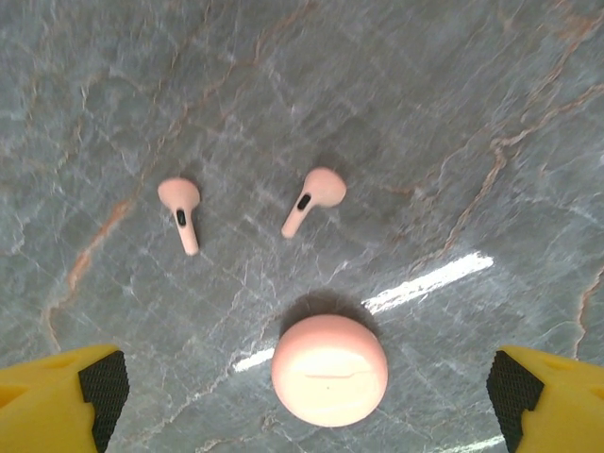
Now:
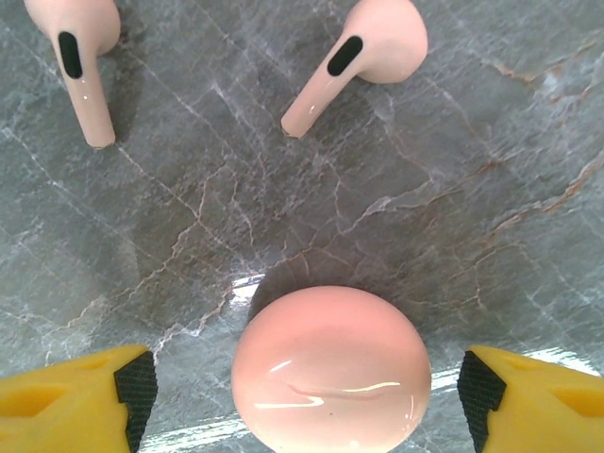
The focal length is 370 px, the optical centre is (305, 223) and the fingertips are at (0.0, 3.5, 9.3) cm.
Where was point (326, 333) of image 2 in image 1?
[320, 341]
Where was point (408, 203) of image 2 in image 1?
[358, 263]
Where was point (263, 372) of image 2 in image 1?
[288, 367]
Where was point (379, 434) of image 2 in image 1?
[357, 396]
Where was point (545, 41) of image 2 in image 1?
[409, 173]
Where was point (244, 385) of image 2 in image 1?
[279, 376]
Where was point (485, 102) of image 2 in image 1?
[386, 205]
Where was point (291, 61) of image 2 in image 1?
[282, 200]
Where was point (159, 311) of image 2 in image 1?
[227, 342]
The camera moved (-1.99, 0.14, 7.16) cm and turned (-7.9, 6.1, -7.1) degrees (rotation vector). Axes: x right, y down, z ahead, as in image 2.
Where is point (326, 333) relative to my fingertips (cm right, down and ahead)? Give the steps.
Match in image 1: (320, 341)
Lens distortion: small
Without the rotation = (320, 341) rotated by (7.9, -6.1, 7.1) degrees = (270, 286)
Disparity in x = 270 - 326 = -56 px
Pixels from centre = 270 - 305 = -35 px
Depth = (focal length * move right - pixels from centre * move ahead) / disparity = (370 * (-1.99) - (-35) * 7.16) / (-56) = (-736.3 - (-250.6)) / (-56) = -485.7 / (-56) = 8.7 cm
Right of the camera = (x - centre x) * depth / focal length = (326 - 305) * 8.7 / 370 = 0.5 cm
Down from the camera = (y - centre y) * depth / focal length = (333 - 223) * 8.7 / 370 = 2.6 cm
From the fingertips = (right, down, depth) - fingertips = (0.5, 2.6, 8.7) - (0.0, 3.5, 9.3) = (0.5, -0.9, -0.6) cm
Between the fingers? maybe
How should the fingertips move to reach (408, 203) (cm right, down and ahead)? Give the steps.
Match in image 1: (358, 263)
Lens distortion: small
Without the rotation = (358, 263) rotated by (7.9, -6.1, 7.1) degrees = (316, 216)
Disparity in x = 316 - 408 = -92 px
Pixels from centre = 316 - 305 = 11 px
Depth = (focal length * move right - pixels from centre * move ahead) / disparity = (370 * (-1.99) - 11 * 7.16) / (-92) = (-736.3 - 78.76) / (-92) = -815.06 / (-92) = 8.9 cm
Right of the camera = (x - centre x) * depth / focal length = (408 - 305) * 8.9 / 370 = 2.5 cm
Down from the camera = (y - centre y) * depth / focal length = (203 - 223) * 8.9 / 370 = -0.5 cm
From the fingertips = (right, down, depth) - fingertips = (2.5, -0.5, 8.9) - (0.0, 3.5, 9.3) = (2.5, -4.0, -0.4) cm
Between the fingers? no
